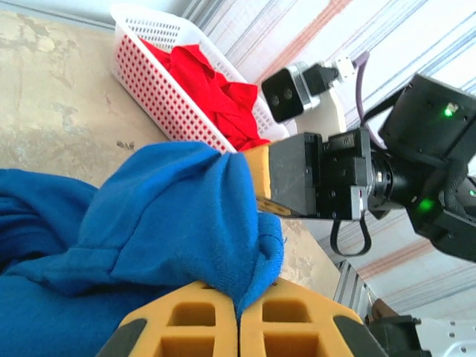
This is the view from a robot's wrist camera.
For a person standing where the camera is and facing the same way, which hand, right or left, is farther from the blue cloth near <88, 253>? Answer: right
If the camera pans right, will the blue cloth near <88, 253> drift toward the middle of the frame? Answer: no
